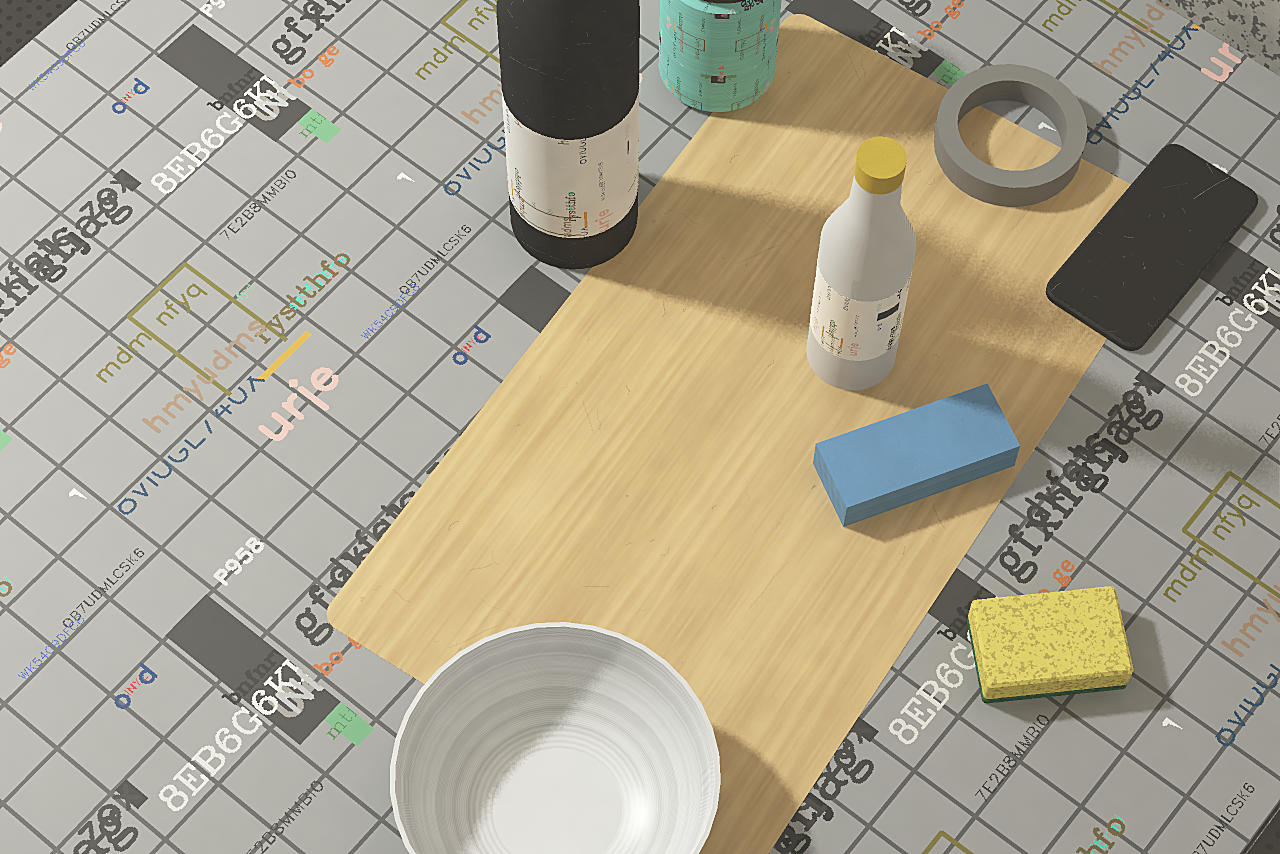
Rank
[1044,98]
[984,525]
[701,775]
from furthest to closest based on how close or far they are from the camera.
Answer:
[1044,98], [984,525], [701,775]

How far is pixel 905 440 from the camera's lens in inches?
66.23

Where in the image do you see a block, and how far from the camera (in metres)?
(915,454), 1.677 metres

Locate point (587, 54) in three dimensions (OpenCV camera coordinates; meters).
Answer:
(-0.032, -0.224, 1.567)

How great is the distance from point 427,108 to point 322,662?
0.427 m

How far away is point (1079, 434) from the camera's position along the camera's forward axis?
1.717 meters

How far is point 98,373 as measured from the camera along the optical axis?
1.734 meters

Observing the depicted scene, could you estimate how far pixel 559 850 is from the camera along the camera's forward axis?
1.575 m

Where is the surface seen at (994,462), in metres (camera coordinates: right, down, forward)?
(0.230, 0.023, 1.688)

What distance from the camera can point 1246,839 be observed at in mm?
1586

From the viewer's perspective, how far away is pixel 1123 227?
5.853 ft

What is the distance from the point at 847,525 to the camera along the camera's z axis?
1.684 m

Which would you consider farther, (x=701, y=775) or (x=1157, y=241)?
(x=1157, y=241)

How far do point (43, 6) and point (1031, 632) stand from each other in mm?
1782

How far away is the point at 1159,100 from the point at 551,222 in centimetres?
45.4

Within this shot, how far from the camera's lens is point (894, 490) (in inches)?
65.55

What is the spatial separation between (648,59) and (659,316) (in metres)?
0.214
